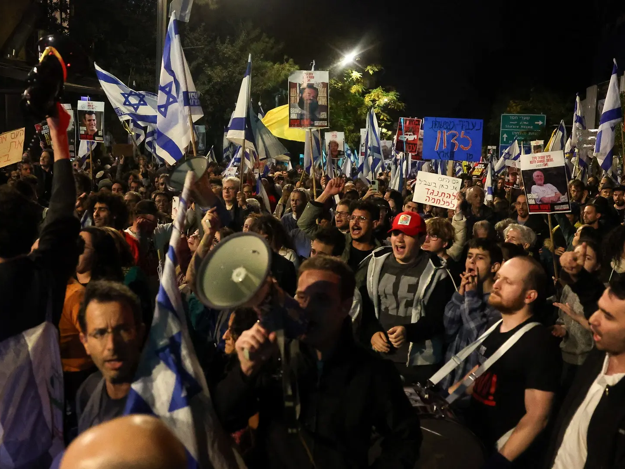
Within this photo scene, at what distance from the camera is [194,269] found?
8.46ft

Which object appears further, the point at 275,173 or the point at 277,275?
the point at 275,173

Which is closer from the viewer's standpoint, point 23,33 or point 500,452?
point 500,452

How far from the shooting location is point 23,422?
285 cm

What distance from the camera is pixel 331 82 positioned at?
44.2 m

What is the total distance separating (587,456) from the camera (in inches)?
112

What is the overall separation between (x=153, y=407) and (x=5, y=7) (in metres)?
26.2

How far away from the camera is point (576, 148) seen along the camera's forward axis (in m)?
18.9

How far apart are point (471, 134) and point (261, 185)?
601cm

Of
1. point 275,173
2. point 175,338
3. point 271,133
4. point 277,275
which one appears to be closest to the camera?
point 175,338

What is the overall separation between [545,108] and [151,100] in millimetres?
47038

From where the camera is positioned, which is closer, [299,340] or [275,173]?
[299,340]

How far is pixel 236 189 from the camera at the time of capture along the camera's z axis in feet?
32.4

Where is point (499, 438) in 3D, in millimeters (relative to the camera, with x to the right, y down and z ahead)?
(921, 1004, 3546)

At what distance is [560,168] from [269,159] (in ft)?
49.9

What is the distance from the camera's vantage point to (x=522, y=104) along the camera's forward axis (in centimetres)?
5380

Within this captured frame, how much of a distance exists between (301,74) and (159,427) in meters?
11.8

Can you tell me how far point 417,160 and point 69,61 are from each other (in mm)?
20604

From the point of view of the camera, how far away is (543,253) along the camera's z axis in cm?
784

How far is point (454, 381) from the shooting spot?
4322 millimetres

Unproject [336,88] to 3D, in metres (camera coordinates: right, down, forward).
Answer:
(1.52, -9.18, 45.57)

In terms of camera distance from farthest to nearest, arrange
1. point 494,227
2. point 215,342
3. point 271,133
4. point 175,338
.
point 271,133, point 494,227, point 215,342, point 175,338

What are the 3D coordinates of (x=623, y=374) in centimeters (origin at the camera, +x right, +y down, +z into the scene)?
(130, 59, 298)
